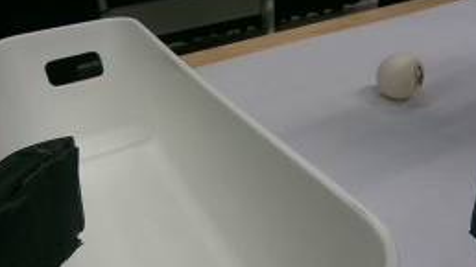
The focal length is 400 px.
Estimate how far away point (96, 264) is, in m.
0.222
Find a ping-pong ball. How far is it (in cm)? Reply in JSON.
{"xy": [401, 70], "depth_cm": 33.9}
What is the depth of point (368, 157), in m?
0.290
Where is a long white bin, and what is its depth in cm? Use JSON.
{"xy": [233, 264], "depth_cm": 21.1}
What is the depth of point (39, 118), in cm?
29.5
